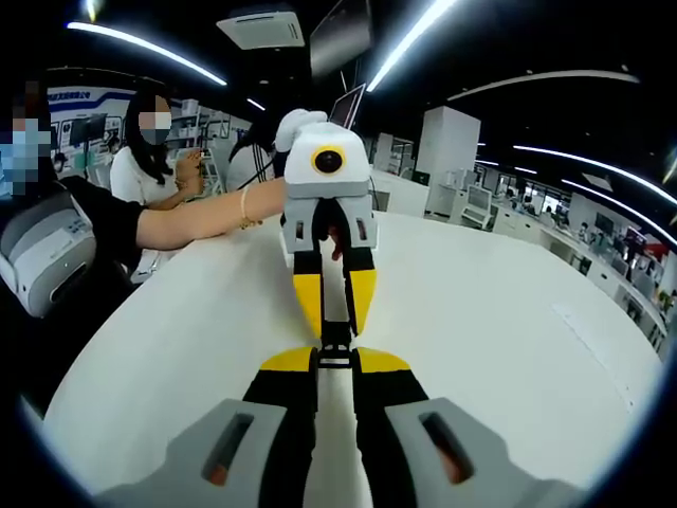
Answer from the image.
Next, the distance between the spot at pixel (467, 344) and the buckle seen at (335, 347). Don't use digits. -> Thirteen centimetres.
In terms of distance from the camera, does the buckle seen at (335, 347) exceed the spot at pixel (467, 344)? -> No.
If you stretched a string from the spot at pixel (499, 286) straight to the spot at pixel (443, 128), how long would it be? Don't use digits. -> Four hundred ninety-one centimetres.
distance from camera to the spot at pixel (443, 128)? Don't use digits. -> Three hundred eighty-five centimetres.
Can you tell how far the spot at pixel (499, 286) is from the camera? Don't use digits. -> Twenty-nine centimetres.
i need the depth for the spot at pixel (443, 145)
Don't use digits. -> Three hundred ninety-eight centimetres.
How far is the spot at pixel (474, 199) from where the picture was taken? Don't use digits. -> Two hundred seventy-nine centimetres.
